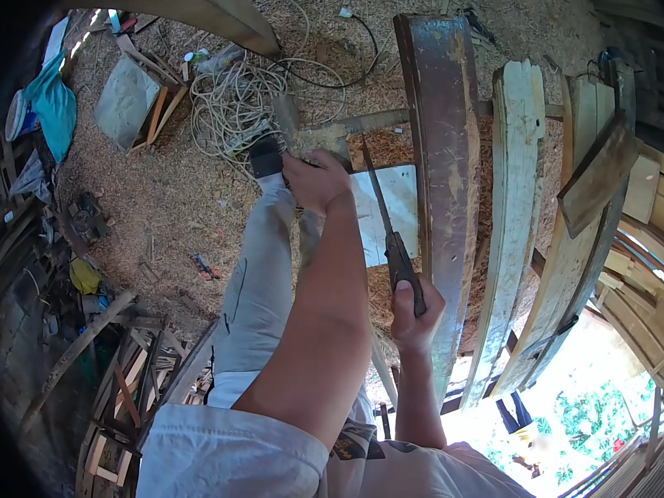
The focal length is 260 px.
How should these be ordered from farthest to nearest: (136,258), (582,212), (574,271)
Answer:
(136,258)
(574,271)
(582,212)

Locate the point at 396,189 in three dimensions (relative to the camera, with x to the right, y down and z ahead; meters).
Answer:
(0.122, -0.117, 0.473)

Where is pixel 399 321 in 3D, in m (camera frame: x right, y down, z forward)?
(0.084, 0.091, 0.303)

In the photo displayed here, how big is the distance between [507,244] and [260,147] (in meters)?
0.89

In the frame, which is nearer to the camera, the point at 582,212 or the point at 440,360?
the point at 582,212

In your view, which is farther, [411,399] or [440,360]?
[440,360]

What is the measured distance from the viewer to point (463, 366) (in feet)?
6.61

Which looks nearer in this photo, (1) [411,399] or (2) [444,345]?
(1) [411,399]

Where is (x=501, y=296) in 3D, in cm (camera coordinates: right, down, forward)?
(50.9, 14.3, 64.1)

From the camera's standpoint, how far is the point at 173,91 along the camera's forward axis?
676 mm

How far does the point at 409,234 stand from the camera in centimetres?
53.4

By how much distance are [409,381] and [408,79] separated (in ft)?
1.57

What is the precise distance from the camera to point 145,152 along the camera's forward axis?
0.89 m

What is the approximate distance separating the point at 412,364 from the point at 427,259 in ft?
0.90

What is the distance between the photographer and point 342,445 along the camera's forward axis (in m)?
0.21

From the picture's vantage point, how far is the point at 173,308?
147.8 centimetres

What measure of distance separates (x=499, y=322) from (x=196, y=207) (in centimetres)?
135.4

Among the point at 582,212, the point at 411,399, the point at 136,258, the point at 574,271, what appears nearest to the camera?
the point at 411,399

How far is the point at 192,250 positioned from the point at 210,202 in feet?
1.07

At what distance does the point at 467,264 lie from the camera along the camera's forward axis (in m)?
0.55

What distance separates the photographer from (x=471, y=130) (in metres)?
0.38

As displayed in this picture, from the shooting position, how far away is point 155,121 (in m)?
0.73

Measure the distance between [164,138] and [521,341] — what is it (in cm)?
180.8
